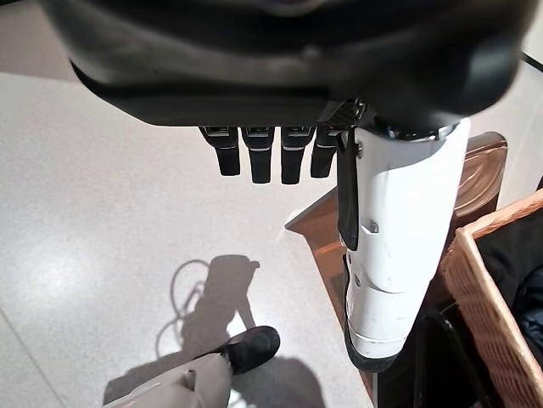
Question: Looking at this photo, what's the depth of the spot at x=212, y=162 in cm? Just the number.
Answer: 64.9

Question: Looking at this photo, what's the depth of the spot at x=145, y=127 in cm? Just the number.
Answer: 64.6

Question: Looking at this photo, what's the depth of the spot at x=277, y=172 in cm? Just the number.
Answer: 67.5

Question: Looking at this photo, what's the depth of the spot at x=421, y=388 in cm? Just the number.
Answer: 38.5

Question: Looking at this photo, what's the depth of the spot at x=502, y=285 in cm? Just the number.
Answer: 26.1

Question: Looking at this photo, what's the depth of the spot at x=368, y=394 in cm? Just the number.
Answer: 51.8

